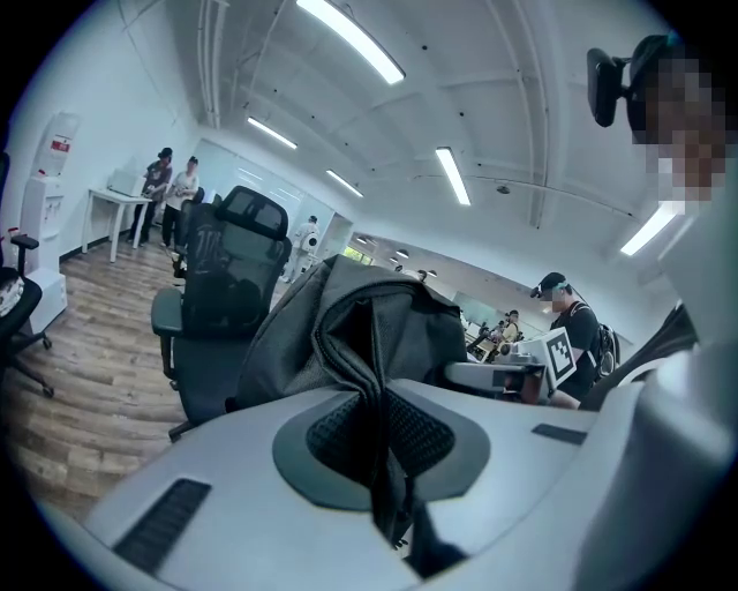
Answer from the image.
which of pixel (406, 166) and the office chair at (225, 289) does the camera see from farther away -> pixel (406, 166)
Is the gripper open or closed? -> The gripper looks closed, with dark fabric pinched between its jaws.
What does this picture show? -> A fisheye view from a gripper holding dark fabric in a bright office-like room, with office chairs and several people in the background.
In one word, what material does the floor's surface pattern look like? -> Wood
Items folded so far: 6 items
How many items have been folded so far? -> 6 items have been folded so far.
